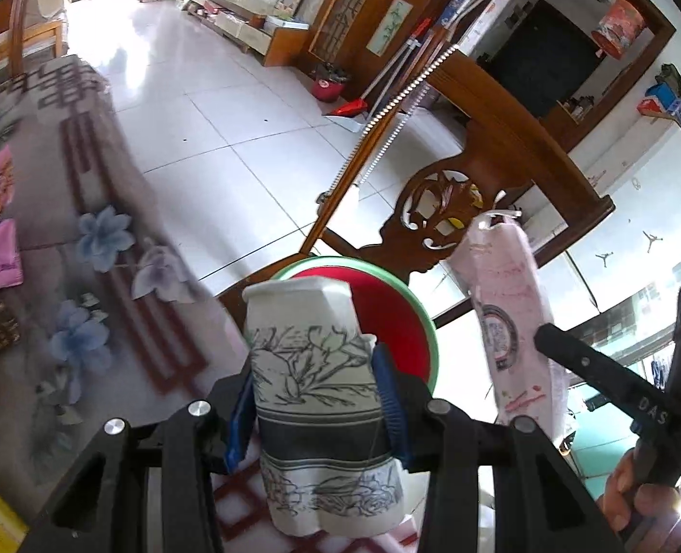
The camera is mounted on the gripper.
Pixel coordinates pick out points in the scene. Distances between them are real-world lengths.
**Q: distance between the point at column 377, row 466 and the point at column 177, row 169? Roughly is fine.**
137 cm.

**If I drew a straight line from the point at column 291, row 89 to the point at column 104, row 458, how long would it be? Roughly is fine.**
226 cm.

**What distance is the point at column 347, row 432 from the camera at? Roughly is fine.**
8 cm.

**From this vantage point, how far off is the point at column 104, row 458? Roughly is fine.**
5 cm.

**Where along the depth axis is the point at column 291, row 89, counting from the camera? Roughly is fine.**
181 cm.

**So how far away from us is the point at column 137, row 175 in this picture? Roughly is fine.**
24 cm.

